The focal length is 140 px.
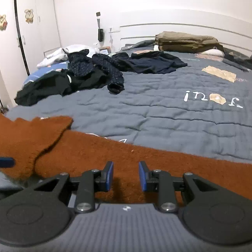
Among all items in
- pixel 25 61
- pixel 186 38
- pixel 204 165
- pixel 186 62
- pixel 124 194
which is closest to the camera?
pixel 124 194

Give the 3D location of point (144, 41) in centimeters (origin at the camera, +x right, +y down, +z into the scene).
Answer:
(19.7, -90.6, 135.7)

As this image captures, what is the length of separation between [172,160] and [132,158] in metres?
0.056

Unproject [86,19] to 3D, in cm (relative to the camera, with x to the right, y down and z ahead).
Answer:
(-55.5, -152.4, 158.6)

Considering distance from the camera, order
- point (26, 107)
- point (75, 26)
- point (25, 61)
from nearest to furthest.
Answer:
point (26, 107)
point (25, 61)
point (75, 26)

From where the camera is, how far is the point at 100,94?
0.448m

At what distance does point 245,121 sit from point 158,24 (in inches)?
59.40

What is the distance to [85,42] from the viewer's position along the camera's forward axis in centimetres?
181.6

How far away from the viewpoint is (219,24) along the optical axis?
39.21 inches

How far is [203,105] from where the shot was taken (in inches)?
13.49

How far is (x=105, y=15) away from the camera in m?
1.483

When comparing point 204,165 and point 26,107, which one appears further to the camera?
point 26,107

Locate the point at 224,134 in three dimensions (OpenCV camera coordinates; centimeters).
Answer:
(20.4, 1.5, 25.1)

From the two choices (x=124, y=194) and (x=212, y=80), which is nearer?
(x=124, y=194)

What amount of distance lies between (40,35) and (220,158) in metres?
2.376

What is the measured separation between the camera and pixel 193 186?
0.073 m

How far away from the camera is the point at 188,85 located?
459 millimetres

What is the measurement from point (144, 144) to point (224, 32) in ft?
5.347

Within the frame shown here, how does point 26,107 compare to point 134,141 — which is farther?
point 26,107

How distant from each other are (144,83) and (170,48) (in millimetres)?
901

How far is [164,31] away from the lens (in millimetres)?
1133

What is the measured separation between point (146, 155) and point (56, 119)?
246 millimetres

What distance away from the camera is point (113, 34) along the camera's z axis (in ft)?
5.285
